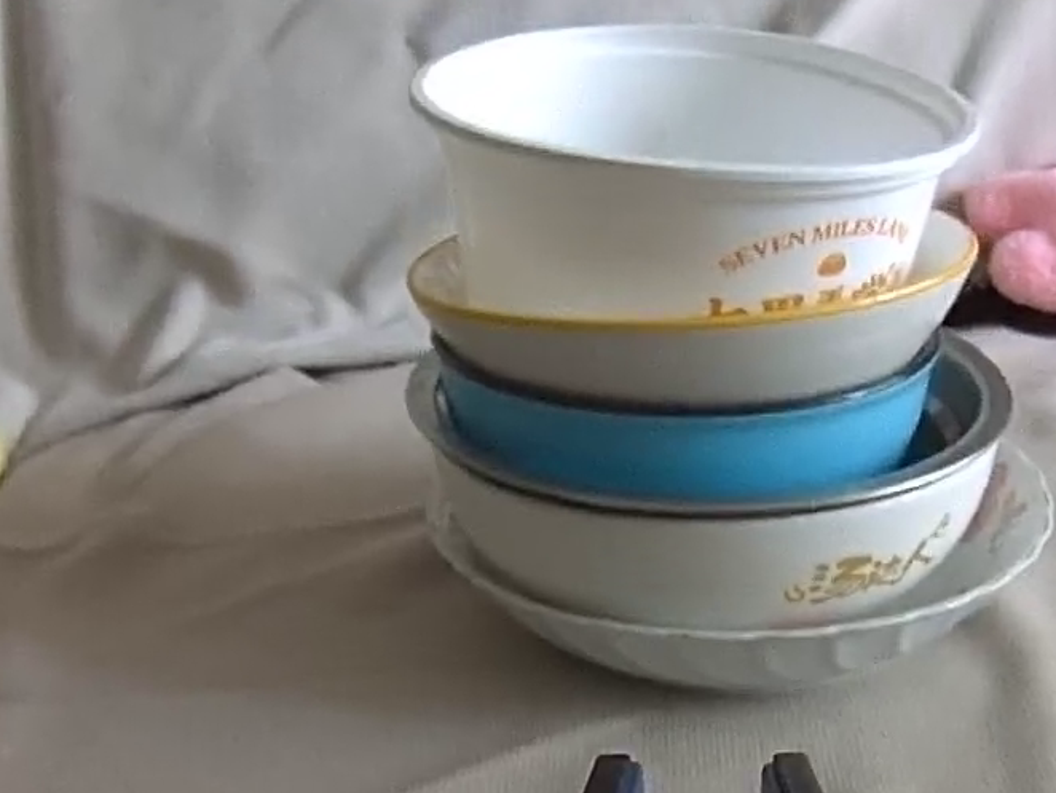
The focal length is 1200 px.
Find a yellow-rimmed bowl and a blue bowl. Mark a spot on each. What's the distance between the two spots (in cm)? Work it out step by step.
Yellow-rimmed bowl: pixel (764, 358), depth ~ 27.4 cm
Blue bowl: pixel (817, 444), depth ~ 28.8 cm
Gap in the image plane ~ 2.3 cm
Depth gap = 28.8 - 27.4 = 1.4 cm
Distance = sqrt(gap in the image plane**2 + depth gap**2) = sqrt(2.3**2 + 1.4**2) = 2.7 cm
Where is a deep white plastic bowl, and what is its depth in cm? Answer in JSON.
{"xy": [630, 171], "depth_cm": 24.9}
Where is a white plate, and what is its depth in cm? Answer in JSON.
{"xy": [710, 661], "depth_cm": 30.0}
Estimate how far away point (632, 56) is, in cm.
35.2
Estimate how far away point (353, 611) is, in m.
0.369
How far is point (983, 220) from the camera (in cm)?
68.8
